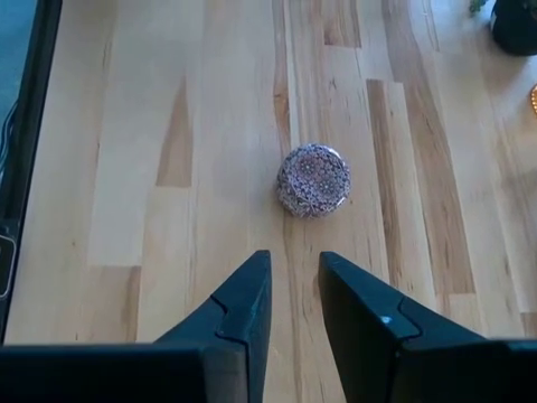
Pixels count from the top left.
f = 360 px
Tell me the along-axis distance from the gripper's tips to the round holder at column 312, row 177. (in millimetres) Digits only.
200
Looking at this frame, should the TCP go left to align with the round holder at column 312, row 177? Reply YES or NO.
NO
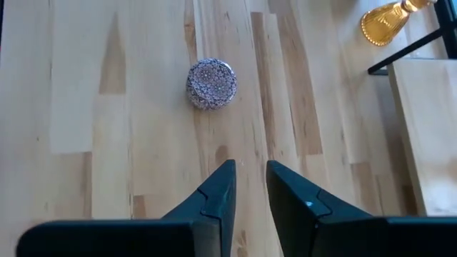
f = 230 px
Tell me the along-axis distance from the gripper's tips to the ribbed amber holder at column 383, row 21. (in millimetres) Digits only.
340
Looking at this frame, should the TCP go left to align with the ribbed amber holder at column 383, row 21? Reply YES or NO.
NO
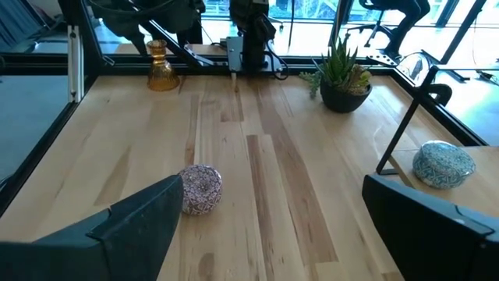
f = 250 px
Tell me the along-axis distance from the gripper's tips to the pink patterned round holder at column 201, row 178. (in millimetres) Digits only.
192
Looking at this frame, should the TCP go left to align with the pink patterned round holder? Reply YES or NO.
YES
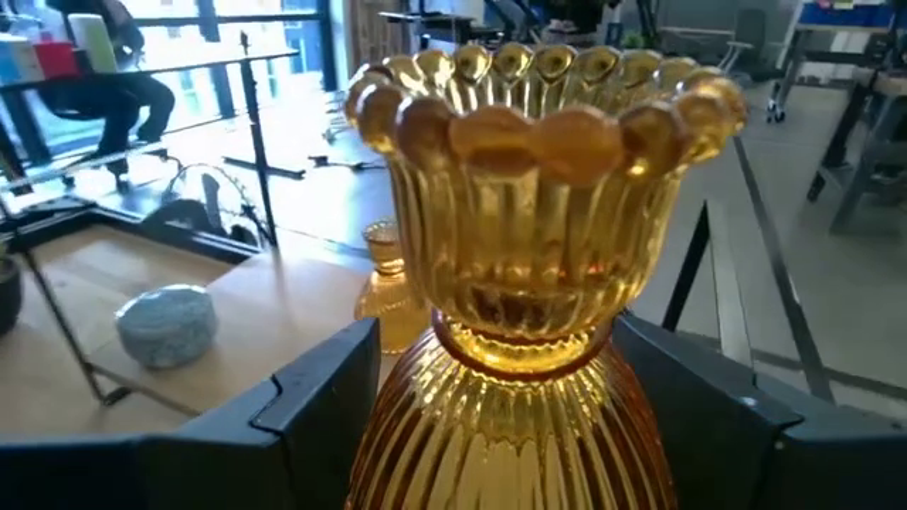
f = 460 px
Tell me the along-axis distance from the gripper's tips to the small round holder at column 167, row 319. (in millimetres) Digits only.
190
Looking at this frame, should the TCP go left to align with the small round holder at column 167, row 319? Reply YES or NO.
YES
